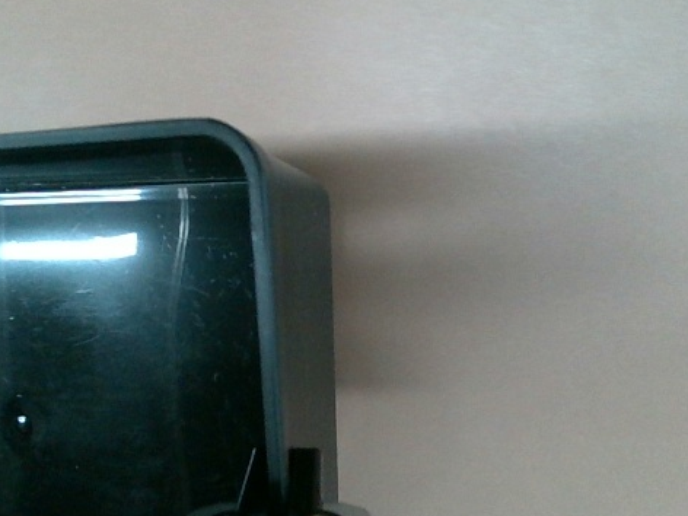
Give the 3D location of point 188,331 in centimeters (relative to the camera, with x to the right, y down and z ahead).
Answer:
(-6.9, 3.3, 24.8)

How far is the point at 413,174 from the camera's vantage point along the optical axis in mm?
265

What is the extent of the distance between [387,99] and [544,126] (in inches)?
2.78

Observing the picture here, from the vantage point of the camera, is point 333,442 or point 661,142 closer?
point 333,442

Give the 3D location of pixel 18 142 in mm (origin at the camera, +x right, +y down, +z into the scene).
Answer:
(-81, -29, 136)

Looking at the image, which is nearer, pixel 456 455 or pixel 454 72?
pixel 454 72

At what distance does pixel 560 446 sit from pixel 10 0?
0.352 m

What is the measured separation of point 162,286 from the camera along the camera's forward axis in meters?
0.245

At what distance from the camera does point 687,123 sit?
0.245 meters

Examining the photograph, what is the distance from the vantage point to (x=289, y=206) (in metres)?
0.154

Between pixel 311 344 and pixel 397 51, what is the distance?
0.144 m

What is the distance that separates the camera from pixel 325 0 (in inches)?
9.95

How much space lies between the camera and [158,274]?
0.803 feet

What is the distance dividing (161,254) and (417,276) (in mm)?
121

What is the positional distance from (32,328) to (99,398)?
0.046 metres

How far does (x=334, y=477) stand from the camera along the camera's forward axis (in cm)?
22.1

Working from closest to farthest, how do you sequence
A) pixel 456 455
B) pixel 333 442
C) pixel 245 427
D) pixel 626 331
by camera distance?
pixel 333 442 → pixel 245 427 → pixel 626 331 → pixel 456 455

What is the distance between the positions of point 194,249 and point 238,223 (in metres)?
0.025

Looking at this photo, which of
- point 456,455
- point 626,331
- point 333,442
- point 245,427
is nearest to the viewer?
point 333,442

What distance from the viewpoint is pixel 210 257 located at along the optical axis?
0.238 metres

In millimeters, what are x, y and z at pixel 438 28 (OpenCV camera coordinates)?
(41, -100, 249)

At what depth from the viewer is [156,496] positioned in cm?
26.4

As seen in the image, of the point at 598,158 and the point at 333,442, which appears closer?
the point at 333,442
